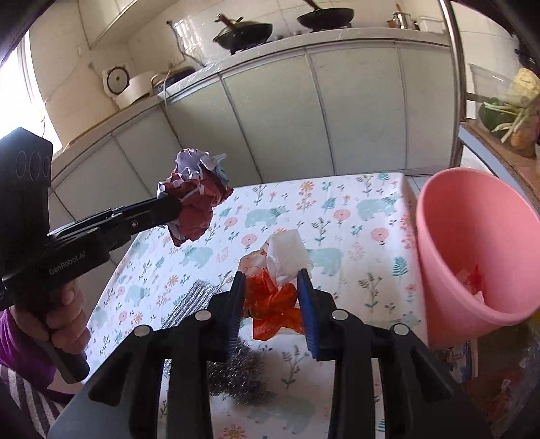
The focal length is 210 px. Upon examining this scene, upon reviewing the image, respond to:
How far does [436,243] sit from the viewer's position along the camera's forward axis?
24.6cm

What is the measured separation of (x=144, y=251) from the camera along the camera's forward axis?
0.353m

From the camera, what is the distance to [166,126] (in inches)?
36.30

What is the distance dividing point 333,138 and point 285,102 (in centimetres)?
27.8

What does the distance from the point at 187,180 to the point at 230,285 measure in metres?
0.149

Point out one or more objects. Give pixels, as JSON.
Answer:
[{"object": "pink basin", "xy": [479, 250]}]

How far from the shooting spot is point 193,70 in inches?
37.23

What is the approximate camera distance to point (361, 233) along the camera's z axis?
236 mm

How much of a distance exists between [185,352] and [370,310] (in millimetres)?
173

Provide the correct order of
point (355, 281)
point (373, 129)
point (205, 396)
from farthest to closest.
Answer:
point (373, 129), point (355, 281), point (205, 396)

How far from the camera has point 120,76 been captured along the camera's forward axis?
0.928m

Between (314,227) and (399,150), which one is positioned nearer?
(314,227)

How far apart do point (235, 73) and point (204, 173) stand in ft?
2.804

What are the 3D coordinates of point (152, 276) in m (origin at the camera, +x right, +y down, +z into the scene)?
(-0.196, 0.089, 0.296)

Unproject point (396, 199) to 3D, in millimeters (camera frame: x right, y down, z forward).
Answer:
(166, -31, 238)

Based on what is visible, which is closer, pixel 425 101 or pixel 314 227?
pixel 314 227

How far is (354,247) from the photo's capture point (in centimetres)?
22.6

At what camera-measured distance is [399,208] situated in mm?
227
